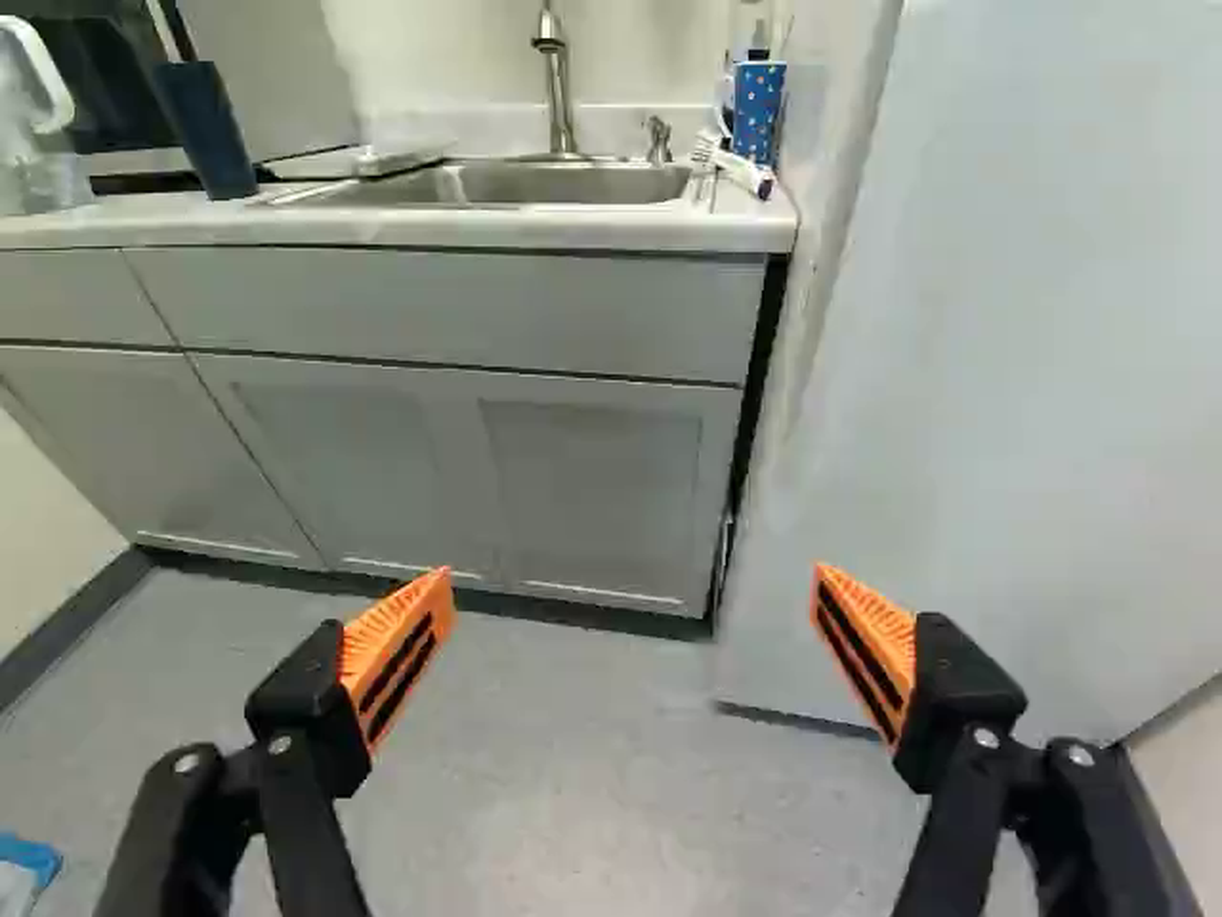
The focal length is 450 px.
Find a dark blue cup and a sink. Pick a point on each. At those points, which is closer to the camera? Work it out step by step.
Dark blue cup: at (207, 130), depth ≈ 60.1 cm
Sink: at (510, 186), depth ≈ 89.9 cm
Compare the depths: 60.1 < 89.9
Closer to the camera: dark blue cup
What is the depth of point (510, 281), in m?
0.568
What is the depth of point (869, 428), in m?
0.466
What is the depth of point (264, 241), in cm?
58.5
